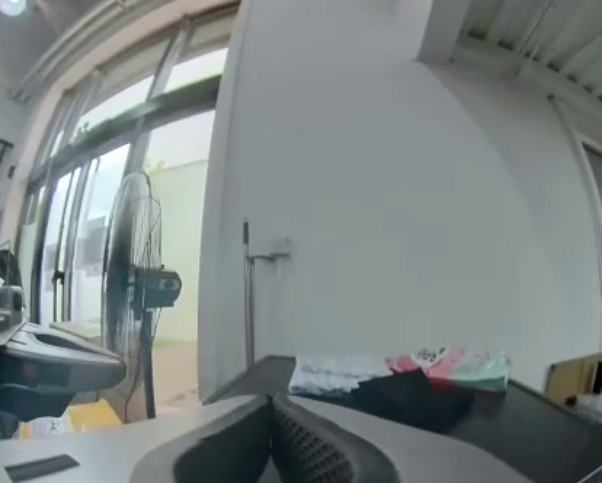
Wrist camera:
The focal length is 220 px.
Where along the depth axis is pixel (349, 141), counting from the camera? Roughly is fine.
108cm
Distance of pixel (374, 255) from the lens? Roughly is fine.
93cm
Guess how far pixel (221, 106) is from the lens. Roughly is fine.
123cm
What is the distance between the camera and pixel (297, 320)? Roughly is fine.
89cm
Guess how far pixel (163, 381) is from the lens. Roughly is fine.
112cm
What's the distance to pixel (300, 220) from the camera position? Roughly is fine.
100cm
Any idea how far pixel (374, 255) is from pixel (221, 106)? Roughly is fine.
120cm
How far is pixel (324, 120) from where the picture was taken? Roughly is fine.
112cm
